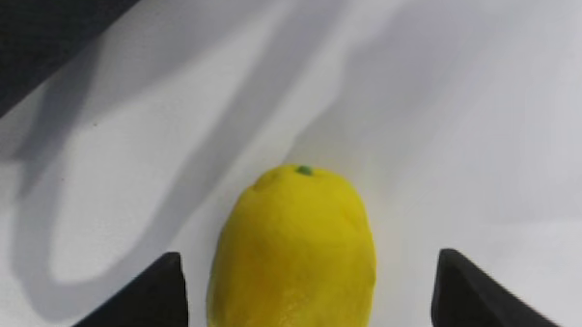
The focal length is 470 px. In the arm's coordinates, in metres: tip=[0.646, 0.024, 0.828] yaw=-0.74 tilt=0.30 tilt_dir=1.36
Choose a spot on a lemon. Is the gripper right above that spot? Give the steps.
Lemon: pixel (290, 279)
Going straight down, the gripper lands at: (310, 272)
Error right in the image ≈ -0.006 m
Error up in the image ≈ -0.003 m
Image right, in the arm's axes = (cos(yaw), sin(yaw)) = (cos(-0.74), sin(-0.74)) = (0.738, -0.674)
Image up, in the arm's axes = (-sin(yaw), cos(yaw)) = (0.674, 0.738)
Move = error right · image right + error up · image up = -0.006 · (0.738, -0.674) + (-0.003) · (0.674, 0.738) = (-0.006, 0.002) m
Goal = tip + move = (0.646, 0.024) + (-0.006, 0.002) = (0.640, 0.026) m
Length of the move = √((-0.006)² + 0.002²) = 0.006 m
Lined up (within 0.02 m)? 0.006 < 0.02, so yes
